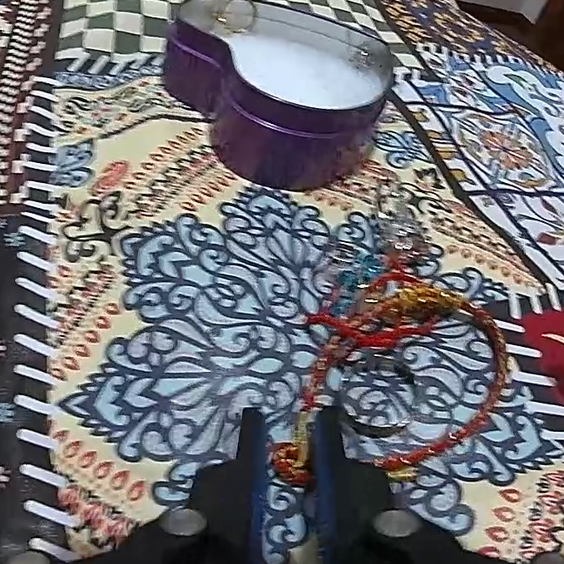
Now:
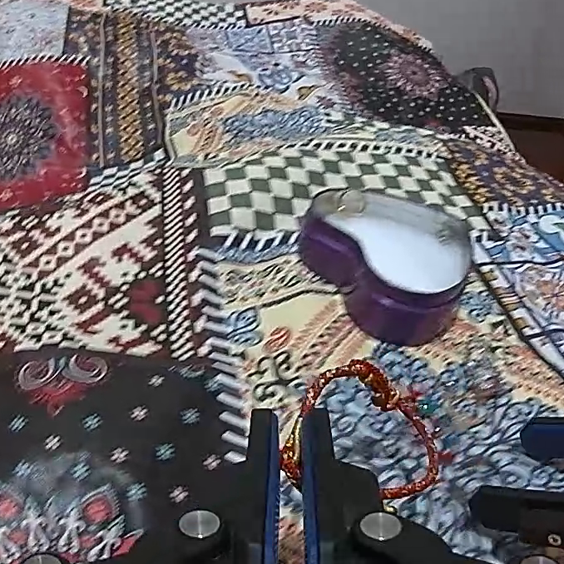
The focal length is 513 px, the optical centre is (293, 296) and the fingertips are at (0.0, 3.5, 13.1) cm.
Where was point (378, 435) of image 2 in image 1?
[228, 317]
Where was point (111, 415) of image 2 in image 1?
out of view
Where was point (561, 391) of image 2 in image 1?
[512, 264]
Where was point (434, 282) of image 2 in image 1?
[332, 99]
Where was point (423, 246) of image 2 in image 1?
[327, 66]
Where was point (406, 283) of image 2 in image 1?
[290, 96]
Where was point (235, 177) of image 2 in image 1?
out of view
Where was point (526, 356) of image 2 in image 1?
[464, 214]
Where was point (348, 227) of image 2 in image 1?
[222, 36]
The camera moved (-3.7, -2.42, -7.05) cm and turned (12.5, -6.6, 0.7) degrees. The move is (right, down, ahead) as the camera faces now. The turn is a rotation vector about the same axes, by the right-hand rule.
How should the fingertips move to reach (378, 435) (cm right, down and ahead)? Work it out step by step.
In image 1: (228, 317)
Lens distortion: small
With the camera's turn undone = (228, 317) rotated by (-12.5, 6.6, -0.7) degrees = (287, 432)
Disparity in x = 287 - 378 = -91 px
Pixels from centre = 287 - 293 = -6 px
Depth = (focal length * move right - pixels from centre * move ahead) / disparity = (513 * (-3.7) - (-6) * (-7.05)) / (-91) = (-1898.1 - 42.3) / (-91) = -1940.4 / (-91) = 21.3 cm
Right of the camera: about 3.7 cm
Down from the camera: about 6.0 cm
From the fingertips = (right, down, depth) - fingertips = (3.7, 6.0, 21.3) - (0.0, 3.5, 13.1) = (3.7, 2.5, 8.2) cm
Would closing now pinch that exact spot? no
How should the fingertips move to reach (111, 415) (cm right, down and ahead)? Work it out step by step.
In image 1: out of view, so can't triangulate
Estimated depth: about 19.7 cm
Right of the camera: about -7.5 cm
Down from the camera: about 4.9 cm
From the fingertips = (right, down, depth) - fingertips = (-7.5, 4.9, 19.7) - (0.0, 3.5, 13.1) = (-7.5, 1.4, 6.6) cm
Would closing now pinch that exact spot? no
